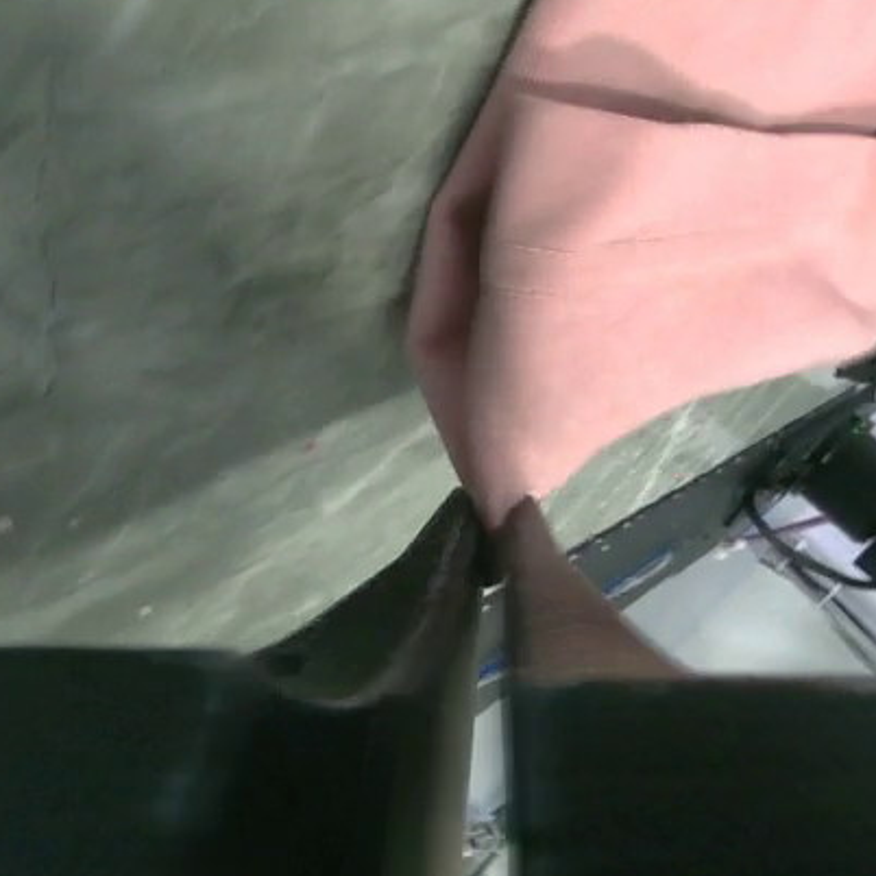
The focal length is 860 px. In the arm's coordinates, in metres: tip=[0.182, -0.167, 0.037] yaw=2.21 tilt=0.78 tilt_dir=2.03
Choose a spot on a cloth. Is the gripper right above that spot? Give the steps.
Cloth: at (752, 118)
Where the gripper would land: (384, 400)
Error right in the picture ~ 0.088 m
Error up in the picture ~ 0.023 m
Picture right, in the arm's axes = (cos(yaw), sin(yaw)) = (cos(2.21), sin(2.21)) = (-0.597, 0.803)
Picture up, in the arm's axes = (-sin(yaw), cos(yaw)) = (-0.803, -0.597)
Move = error right * picture right + error up * picture up = 0.088 * (-0.597, 0.803) + 0.023 * (-0.803, -0.597) = (-0.071, 0.057) m
Goal = tip + move = (0.182, -0.167) + (-0.071, 0.057) = (0.111, -0.110) m
Length of the move = sqrt((-0.071)**2 + 0.057**2) = 0.091 m
Lined up (within 0.02 m)? 0.091 >= 0.02, so no
